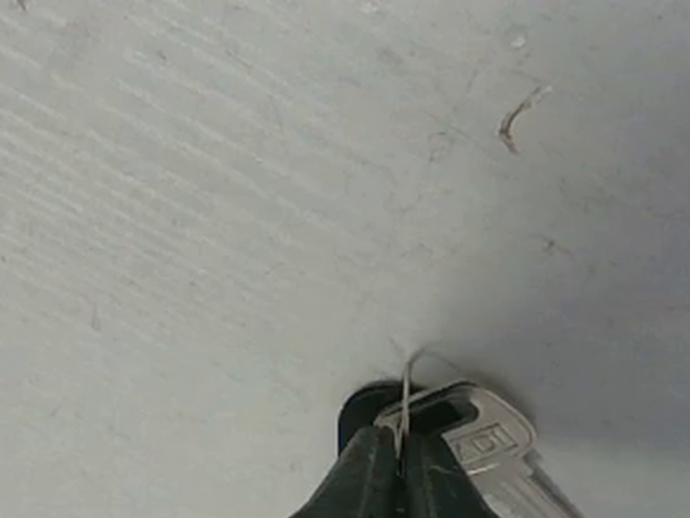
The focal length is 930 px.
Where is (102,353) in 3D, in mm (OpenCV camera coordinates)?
(-43, 17, 170)

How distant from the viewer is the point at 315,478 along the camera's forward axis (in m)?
0.18

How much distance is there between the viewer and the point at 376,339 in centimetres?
14.7

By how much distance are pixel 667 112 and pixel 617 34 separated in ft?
0.04

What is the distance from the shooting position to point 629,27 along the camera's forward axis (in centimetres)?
10.3

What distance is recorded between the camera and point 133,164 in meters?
0.14

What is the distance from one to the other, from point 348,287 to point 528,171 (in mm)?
36

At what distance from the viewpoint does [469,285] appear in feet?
0.44

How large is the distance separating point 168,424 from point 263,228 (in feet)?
0.19

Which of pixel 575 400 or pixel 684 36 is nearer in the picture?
pixel 684 36

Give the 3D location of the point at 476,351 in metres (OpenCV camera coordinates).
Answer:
(0.020, 0.014, 0.142)

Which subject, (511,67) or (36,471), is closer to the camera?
(511,67)

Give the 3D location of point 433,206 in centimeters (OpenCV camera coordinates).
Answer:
(1.2, -0.7, 12.7)

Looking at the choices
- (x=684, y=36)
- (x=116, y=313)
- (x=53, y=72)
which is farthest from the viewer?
(x=116, y=313)

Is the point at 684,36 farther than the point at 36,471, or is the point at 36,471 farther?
the point at 36,471

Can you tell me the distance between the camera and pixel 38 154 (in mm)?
143

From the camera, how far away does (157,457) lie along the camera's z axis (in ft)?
0.62

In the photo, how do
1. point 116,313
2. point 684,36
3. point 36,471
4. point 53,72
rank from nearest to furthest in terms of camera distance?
1. point 684,36
2. point 53,72
3. point 116,313
4. point 36,471

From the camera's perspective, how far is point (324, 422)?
16.4 centimetres

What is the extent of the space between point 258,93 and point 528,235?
0.04 metres

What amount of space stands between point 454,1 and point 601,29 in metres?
0.02

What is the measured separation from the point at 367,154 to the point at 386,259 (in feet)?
0.06

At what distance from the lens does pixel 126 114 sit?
0.436 ft
